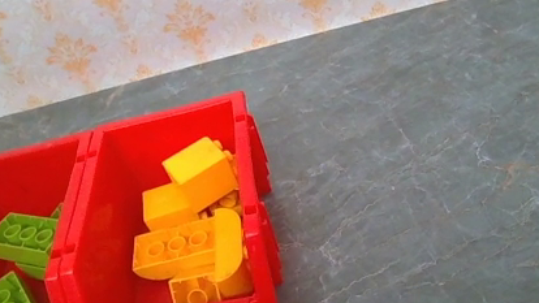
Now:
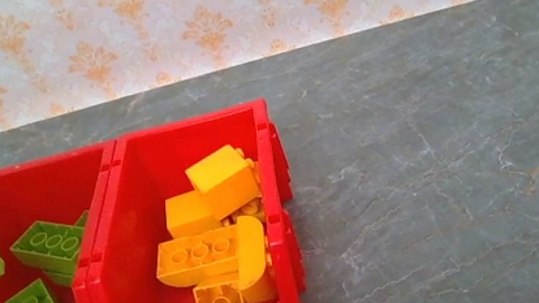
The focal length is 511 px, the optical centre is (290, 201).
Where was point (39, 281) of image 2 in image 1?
[12, 274]
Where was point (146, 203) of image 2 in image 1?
[122, 195]
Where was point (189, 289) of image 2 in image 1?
[165, 281]
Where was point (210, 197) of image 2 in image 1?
[187, 189]
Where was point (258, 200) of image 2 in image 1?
[236, 193]
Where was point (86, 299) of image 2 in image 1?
[58, 291]
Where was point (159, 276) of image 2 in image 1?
[135, 268]
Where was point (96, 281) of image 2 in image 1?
[69, 272]
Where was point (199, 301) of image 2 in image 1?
[175, 293]
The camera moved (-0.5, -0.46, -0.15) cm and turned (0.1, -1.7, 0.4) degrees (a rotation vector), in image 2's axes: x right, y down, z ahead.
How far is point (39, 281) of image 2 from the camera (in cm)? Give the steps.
Same point in image 1: (12, 274)
Lens distortion: small
Corrected for the turn = (12, 274) rotated by (-0.1, 1.7, -0.4) degrees = (32, 276)
Parallax in x = 32 - 39 = -7 px, too small to triangulate
Estimated depth: about 38.4 cm
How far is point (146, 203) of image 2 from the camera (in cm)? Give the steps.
Same point in image 1: (122, 195)
Lens distortion: small
Corrected for the turn = (122, 195) rotated by (-0.1, 1.7, -0.4) degrees = (139, 197)
Parallax in x = 139 - 146 = -7 px, too small to triangulate
Estimated depth: about 38.9 cm
